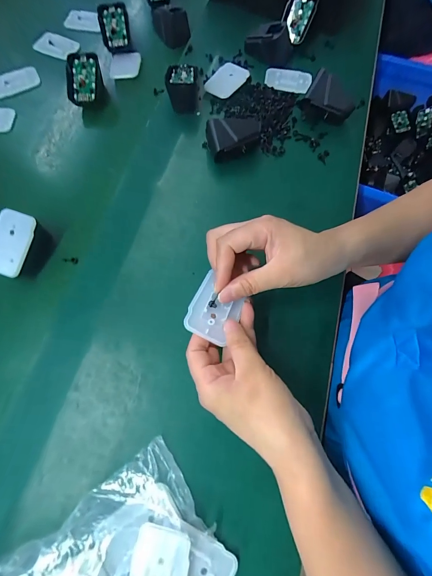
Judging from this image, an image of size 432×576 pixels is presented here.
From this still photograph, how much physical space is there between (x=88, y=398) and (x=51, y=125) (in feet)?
1.224

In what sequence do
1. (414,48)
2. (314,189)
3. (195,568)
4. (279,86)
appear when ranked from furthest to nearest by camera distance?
(414,48), (279,86), (314,189), (195,568)

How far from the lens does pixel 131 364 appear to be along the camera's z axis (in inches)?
11.53

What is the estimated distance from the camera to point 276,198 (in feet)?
1.220

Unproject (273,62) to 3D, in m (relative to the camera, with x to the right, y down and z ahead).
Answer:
(0.089, -0.348, 0.434)

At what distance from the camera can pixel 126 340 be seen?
1.004ft

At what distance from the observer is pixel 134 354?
0.978 ft

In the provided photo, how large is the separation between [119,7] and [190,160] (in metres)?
0.283

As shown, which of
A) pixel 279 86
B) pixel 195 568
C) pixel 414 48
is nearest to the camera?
pixel 195 568

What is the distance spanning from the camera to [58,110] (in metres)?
0.405

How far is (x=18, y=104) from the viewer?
0.419m

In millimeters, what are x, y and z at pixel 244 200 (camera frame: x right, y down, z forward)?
(38, -116, 371)

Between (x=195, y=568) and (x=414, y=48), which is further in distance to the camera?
(x=414, y=48)

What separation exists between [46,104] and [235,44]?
0.993 feet

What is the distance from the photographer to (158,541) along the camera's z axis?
237mm

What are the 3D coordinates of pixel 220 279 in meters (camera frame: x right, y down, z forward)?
(0.004, -0.008, 0.241)

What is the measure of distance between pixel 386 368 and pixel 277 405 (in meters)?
0.086

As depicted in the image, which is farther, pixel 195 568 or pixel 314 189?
pixel 314 189

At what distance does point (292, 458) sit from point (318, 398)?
0.389 ft

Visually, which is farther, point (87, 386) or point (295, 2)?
point (295, 2)

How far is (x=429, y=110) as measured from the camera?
24.56 inches

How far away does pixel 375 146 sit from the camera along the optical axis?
67.7 centimetres

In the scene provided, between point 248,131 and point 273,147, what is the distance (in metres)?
0.056
